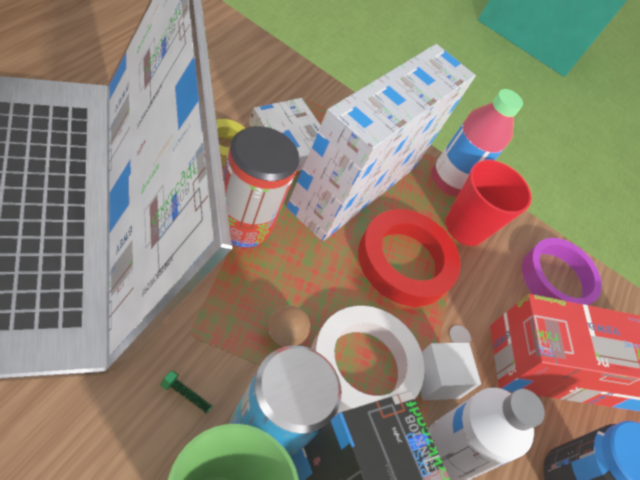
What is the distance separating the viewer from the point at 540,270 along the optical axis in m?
0.707

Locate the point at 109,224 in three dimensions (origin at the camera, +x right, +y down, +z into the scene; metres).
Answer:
(-0.204, -0.015, 0.577)

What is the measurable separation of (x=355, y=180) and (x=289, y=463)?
27.1cm

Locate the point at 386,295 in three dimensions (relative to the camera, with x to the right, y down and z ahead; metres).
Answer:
(0.072, 0.060, 0.646)

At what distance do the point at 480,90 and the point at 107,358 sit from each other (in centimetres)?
179.9

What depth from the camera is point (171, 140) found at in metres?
0.478

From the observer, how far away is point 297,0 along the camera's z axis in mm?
2009

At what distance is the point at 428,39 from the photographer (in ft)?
6.930

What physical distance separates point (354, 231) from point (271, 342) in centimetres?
17.6

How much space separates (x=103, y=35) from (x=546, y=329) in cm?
62.1

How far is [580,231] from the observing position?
1.788 meters

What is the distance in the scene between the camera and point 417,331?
63.6 cm

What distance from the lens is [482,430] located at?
0.488 meters

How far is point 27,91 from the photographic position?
64.5cm

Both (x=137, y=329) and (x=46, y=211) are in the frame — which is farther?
(x=46, y=211)

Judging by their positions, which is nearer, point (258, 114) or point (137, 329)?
point (137, 329)

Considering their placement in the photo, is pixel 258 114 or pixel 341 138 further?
pixel 258 114

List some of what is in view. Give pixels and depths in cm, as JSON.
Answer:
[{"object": "bottle", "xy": [486, 431], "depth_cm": 48.6}]
